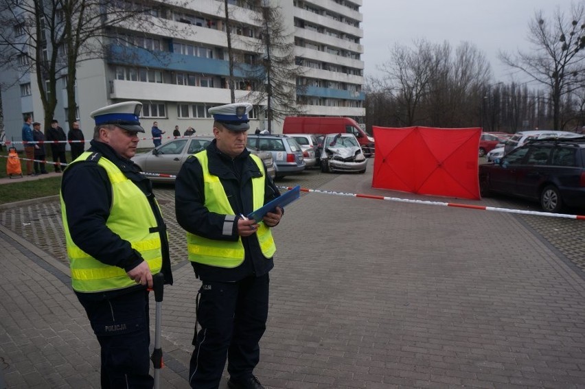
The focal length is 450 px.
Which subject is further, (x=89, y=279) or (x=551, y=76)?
(x=551, y=76)

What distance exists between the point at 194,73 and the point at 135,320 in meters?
43.0

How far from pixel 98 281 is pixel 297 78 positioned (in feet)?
129

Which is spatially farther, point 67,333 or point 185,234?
point 185,234

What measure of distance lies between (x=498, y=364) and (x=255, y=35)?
48.6 meters

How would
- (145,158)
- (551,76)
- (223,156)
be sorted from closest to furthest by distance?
(223,156) → (145,158) → (551,76)

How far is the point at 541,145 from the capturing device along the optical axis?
10.8m

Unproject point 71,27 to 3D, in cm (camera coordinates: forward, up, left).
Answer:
(2105, 790, 1042)

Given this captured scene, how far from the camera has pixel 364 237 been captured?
8.12 meters

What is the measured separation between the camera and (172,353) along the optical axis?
381cm

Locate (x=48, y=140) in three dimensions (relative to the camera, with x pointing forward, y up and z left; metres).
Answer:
(15.91, 1.94, 8.71)

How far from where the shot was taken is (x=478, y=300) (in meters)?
5.01

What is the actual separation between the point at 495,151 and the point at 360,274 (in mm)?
20627

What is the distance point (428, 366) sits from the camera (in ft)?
11.8

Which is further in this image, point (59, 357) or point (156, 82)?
point (156, 82)

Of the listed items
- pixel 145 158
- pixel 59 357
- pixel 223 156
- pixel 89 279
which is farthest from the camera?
pixel 145 158

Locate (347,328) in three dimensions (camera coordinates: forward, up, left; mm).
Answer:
(4281, -1292, -524)

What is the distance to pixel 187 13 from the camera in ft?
140

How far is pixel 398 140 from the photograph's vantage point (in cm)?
1356

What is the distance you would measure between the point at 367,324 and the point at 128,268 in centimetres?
273

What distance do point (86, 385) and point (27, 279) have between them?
284cm

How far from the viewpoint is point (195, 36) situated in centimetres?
4225

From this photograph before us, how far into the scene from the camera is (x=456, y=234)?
8.34 meters
